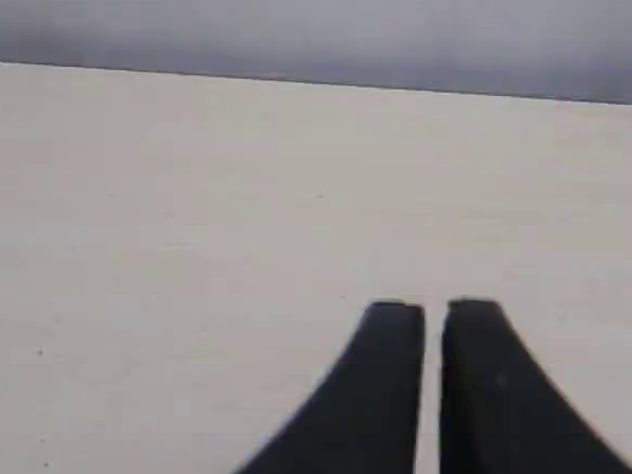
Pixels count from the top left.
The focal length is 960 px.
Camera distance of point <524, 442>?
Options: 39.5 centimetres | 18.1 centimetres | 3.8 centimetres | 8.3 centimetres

8.3 centimetres

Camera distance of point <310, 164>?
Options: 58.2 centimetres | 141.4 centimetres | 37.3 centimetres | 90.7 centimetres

58.2 centimetres

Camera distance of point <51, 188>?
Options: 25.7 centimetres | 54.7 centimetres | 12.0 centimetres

54.7 centimetres

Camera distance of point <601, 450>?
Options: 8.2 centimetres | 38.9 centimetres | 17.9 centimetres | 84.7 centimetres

8.2 centimetres

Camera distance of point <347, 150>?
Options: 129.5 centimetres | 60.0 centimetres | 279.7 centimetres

60.0 centimetres

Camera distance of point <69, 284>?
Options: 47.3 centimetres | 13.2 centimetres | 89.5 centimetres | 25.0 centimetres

47.3 centimetres

